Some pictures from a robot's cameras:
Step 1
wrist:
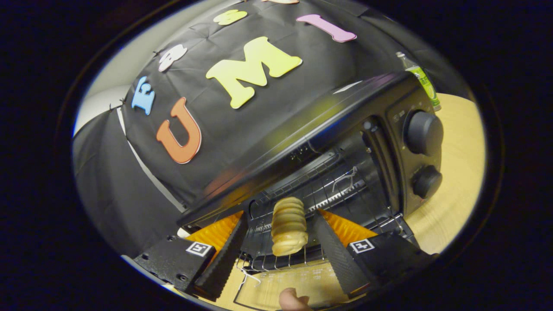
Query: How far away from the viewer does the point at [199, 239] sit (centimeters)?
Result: 7.9 centimeters
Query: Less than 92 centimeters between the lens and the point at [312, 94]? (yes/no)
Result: yes
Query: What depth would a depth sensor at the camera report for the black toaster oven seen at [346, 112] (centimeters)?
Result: 5.7 centimeters
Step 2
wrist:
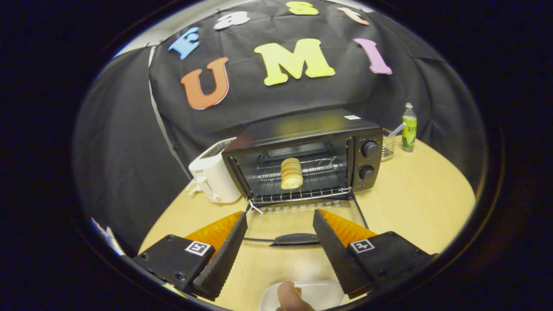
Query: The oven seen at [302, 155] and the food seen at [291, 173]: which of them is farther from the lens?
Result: the oven
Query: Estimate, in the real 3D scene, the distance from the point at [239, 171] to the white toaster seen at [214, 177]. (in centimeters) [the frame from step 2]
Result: 8.7 centimeters
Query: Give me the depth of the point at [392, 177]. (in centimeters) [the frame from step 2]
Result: 29.8 centimeters
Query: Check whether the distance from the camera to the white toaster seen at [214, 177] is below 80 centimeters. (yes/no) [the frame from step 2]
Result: yes
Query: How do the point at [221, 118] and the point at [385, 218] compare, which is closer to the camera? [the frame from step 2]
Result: the point at [385, 218]
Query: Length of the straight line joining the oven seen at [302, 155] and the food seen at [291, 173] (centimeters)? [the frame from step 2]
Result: 18.2 centimeters
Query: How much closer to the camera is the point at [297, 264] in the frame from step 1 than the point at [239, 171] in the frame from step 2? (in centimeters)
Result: 13.9 centimeters
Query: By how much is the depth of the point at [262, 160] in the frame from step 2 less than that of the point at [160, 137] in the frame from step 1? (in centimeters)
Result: 12.4 centimeters
